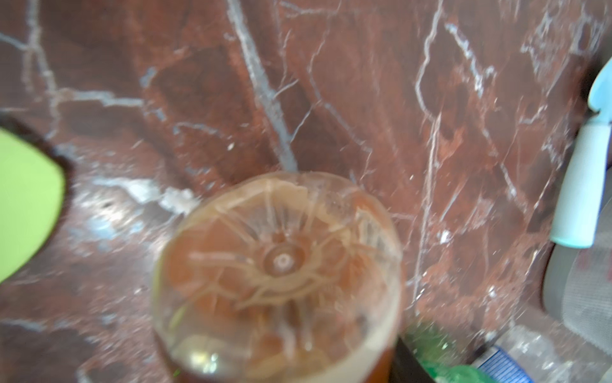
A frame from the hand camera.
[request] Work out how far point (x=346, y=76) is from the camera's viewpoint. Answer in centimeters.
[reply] 11.4 cm.
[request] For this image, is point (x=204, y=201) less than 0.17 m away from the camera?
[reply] Yes.
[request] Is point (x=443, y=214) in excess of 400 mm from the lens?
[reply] No.
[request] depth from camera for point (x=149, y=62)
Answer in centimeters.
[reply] 8.6 cm.
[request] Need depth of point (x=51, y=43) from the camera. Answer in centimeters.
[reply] 7.6 cm.
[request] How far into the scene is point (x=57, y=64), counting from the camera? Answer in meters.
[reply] 0.077 m.
